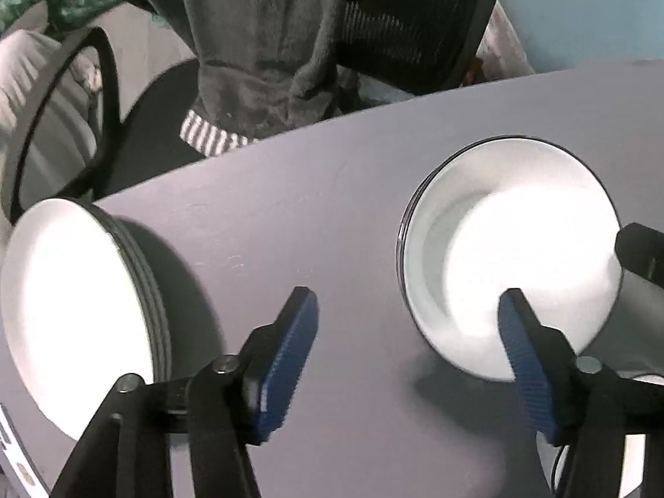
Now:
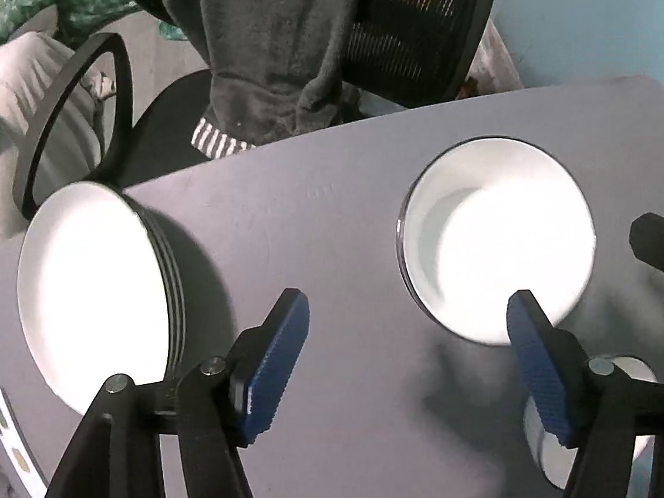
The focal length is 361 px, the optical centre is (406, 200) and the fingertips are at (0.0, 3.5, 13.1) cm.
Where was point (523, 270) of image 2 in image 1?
[541, 277]
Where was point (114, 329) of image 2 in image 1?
[98, 343]
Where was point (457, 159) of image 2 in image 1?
[470, 160]
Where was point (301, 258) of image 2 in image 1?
[292, 266]
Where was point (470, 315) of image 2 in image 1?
[482, 322]
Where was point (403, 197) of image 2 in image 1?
[408, 200]
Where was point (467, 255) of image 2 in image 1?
[479, 262]
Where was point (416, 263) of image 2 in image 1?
[420, 271]
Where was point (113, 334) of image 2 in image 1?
[98, 347]
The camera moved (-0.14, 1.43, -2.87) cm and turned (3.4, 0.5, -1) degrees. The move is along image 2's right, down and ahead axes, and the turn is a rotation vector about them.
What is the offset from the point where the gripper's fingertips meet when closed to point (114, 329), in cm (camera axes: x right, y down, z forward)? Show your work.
Same point in image 1: (98, 343)
Lens distortion: too large to triangulate
Estimated depth: about 18.9 cm
Right of the camera: about -21.7 cm
Down from the camera: about 9.6 cm
From the fingertips = (right, down, depth) - fingertips = (-21.7, 9.6, 18.9) - (0.0, 3.5, 13.1) = (-21.7, 6.1, 5.8) cm
If I closed now, would that point be between the fingertips? no
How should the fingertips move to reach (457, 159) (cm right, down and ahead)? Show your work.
Same point in image 1: (470, 160)
Lens distortion: small
Without the rotation = (470, 160) rotated by (-3.4, -0.5, 1) degrees = (467, 183)
Shift in y = 183 - 159 = 24 px
Pixels from centre = 183 - 200 = -17 px
Depth = (focal length * move down - pixels from centre * move ahead) / shift = (361 * 1.43 - (-17) * (-2.87)) / 24 = (516.23 - 48.79) / 24 = 467.44 / 24 = 19.5 cm
Right of the camera = (x - centre x) * depth / focal length = (457 - 406) * 19.5 / 361 = 2.8 cm
Down from the camera = (y - centre y) * depth / focal length = (159 - 200) * 19.5 / 361 = -2.2 cm
From the fingertips = (right, down, depth) - fingertips = (2.8, -2.2, 19.5) - (0.0, 3.5, 13.1) = (2.8, -5.7, 6.4) cm
If I closed now, would that point be between the fingertips? no
